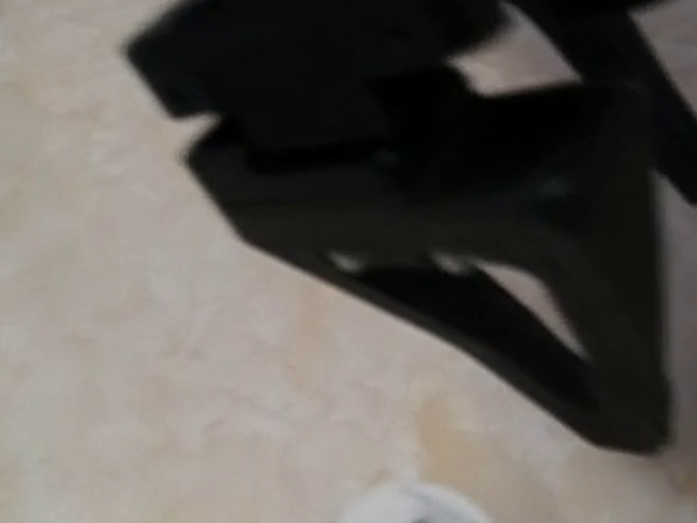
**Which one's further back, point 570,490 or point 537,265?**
point 570,490

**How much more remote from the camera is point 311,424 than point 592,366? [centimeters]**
8.5

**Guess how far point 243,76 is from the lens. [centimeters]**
11.7

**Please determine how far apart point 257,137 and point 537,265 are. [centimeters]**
4.2

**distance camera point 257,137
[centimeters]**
12.6

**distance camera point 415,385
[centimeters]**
22.6

